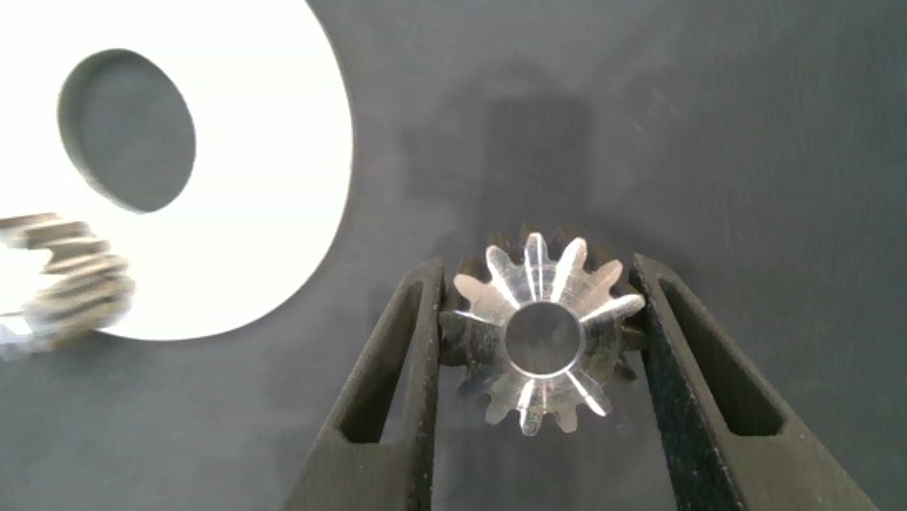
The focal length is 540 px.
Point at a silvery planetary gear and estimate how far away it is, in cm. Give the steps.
Location: (536, 283)
Endpoints: (464, 309), (621, 356)
Size in the image = sqrt((621 - 464)^2 + (356 - 309)^2) = 164 px
Physical size ≈ 3.2 cm
Depth = focal length * physical size / size in the image = 540 * 3.2 / 164 = 10.5 cm
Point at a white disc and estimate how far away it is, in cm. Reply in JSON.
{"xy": [225, 250], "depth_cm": 17.9}
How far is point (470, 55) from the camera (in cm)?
16.3
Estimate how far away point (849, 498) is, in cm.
6.7
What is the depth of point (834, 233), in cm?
17.1
